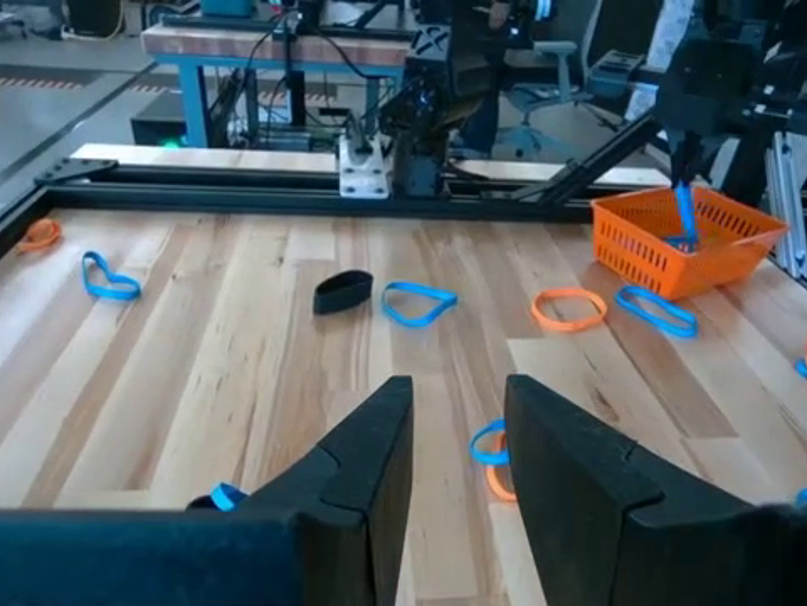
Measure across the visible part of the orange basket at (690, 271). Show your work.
True size: about 16.2 cm
Edges: (594, 247), (778, 238)
Apparent size = sqrt((778 - 594)^2 + (247 - 238)^2) = 184 px
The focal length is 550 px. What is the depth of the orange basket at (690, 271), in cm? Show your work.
Distance from the camera = focal length * true size / apparent size = 550 * 16.2 / 184 = 48.4 cm
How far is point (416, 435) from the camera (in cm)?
32.8
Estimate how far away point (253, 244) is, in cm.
50.2
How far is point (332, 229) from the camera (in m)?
0.537
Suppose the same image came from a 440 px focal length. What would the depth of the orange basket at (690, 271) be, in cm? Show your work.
Distance from the camera = focal length * true size / apparent size = 440 * 16.2 / 184 = 38.7 cm
